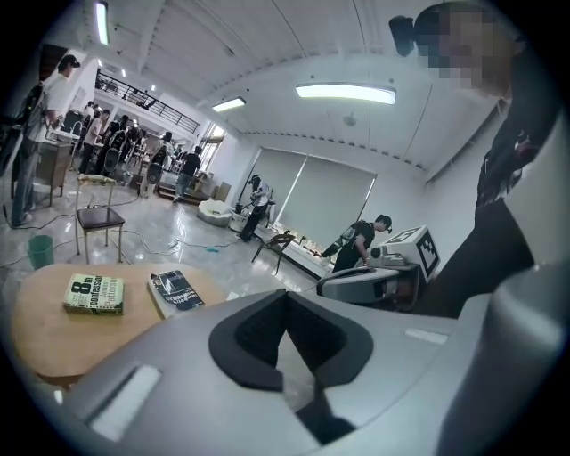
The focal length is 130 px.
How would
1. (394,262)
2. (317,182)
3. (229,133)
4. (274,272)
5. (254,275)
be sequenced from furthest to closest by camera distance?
(229,133) > (317,182) > (274,272) > (254,275) > (394,262)

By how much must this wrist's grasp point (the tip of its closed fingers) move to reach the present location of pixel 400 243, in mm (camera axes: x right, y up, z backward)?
(160, 26, -49)

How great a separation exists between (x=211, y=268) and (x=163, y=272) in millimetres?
1081

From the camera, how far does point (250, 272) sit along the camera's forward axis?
1895 millimetres

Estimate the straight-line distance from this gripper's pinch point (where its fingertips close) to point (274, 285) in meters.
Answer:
1.956

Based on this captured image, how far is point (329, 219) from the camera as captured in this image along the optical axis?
9.578ft

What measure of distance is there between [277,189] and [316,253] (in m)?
2.007

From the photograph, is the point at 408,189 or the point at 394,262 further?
the point at 408,189

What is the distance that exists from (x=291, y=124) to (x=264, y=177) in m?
1.712

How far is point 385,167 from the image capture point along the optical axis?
228.3 cm

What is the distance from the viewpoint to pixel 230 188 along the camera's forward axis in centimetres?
428.4

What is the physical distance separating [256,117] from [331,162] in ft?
7.543

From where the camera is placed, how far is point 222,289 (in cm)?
130.9

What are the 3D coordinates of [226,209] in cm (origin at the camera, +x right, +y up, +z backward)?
(-153.1, 40.1, -340.3)

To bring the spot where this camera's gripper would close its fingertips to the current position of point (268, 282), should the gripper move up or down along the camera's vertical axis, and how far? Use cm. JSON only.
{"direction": "down", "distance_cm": 79.2}

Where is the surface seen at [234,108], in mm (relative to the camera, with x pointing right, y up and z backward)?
(-1290, 3039, -2731)

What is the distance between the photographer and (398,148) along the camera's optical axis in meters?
1.811

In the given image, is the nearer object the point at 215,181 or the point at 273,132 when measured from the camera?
the point at 273,132

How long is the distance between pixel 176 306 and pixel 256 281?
140.7cm

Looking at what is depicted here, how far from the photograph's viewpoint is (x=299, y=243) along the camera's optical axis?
3.216 m

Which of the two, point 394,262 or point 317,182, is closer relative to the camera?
point 394,262

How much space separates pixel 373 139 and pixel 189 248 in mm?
3606

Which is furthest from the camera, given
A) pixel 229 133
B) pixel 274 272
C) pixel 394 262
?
pixel 229 133

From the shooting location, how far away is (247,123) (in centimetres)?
340.7

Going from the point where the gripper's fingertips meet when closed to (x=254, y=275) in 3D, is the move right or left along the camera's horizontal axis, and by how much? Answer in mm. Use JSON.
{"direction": "left", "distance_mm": 446}

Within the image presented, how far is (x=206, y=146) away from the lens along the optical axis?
18.025 feet

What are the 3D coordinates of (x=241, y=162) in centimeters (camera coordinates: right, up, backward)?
(-142.2, 208.9, -416.2)
